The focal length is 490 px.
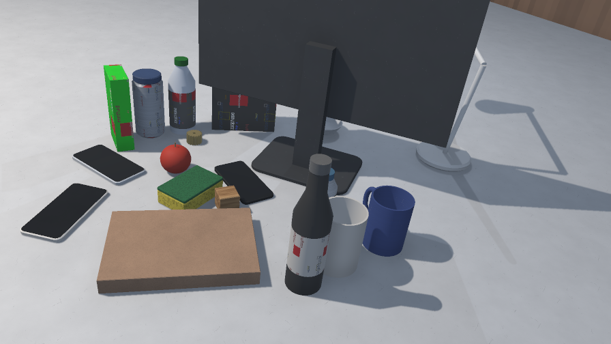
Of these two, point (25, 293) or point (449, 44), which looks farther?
point (449, 44)

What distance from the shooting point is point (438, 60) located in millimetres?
891

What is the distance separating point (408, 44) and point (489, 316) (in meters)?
0.488

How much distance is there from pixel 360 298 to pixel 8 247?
0.569 metres

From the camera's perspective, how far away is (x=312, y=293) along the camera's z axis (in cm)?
76.9

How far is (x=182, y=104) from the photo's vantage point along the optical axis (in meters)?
1.118

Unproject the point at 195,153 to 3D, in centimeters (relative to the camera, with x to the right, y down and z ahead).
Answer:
(-24.6, -4.0, 109.1)

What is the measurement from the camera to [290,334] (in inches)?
27.59

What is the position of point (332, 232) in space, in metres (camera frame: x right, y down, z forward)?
(0.042, 0.094, 0.764)

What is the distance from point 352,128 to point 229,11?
1.495 feet

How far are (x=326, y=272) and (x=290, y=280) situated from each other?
2.90 inches

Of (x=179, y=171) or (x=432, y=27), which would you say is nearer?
(x=432, y=27)

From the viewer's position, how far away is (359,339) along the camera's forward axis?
70.6cm

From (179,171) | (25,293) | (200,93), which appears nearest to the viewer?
(25,293)

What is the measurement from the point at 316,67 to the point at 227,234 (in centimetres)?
36.6

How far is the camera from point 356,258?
31.75 inches

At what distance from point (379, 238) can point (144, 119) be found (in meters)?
0.594

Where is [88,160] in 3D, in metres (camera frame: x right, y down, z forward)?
(-0.446, -0.025, 1.008)

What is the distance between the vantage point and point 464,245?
3.014 feet

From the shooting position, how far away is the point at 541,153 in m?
1.286

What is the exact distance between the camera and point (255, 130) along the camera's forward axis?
1.211 metres

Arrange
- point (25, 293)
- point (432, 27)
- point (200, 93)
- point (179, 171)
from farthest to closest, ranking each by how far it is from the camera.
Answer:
point (200, 93), point (179, 171), point (432, 27), point (25, 293)
